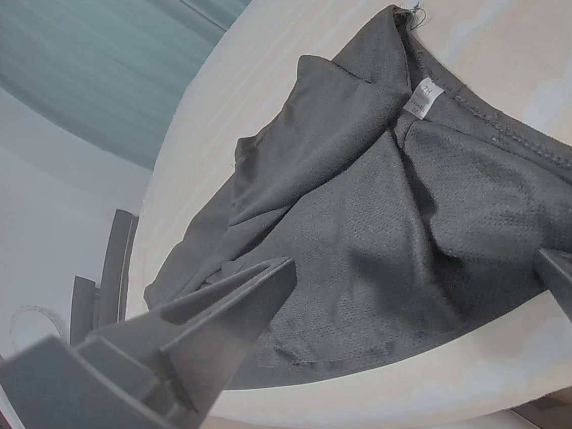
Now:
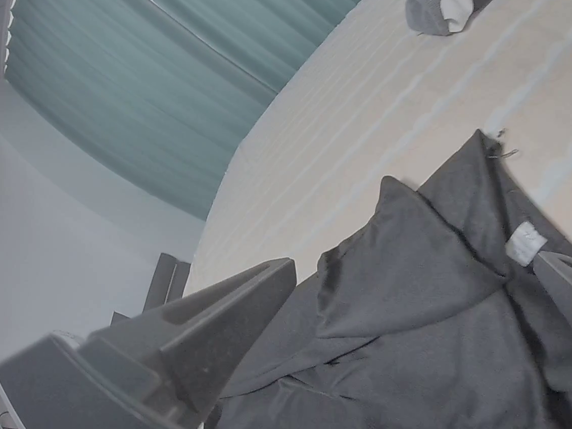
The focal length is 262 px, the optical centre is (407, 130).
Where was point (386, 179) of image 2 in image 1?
[302, 58]
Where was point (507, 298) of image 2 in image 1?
[396, 147]
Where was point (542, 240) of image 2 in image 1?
[439, 90]
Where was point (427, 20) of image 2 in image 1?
out of view
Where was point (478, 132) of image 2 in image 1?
[392, 6]
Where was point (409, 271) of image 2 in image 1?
[309, 140]
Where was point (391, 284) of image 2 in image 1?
[293, 157]
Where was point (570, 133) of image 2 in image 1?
out of view
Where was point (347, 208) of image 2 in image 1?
[270, 105]
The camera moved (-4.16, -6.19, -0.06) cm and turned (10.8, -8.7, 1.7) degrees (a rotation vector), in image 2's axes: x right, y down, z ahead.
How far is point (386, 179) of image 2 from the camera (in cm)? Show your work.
Same point in image 1: (302, 58)
Lens distortion: too large to triangulate
Depth ≈ 24.9 cm
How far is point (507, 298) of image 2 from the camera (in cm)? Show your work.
Same point in image 1: (396, 147)
Lens distortion: too large to triangulate
Depth ≈ 12.8 cm
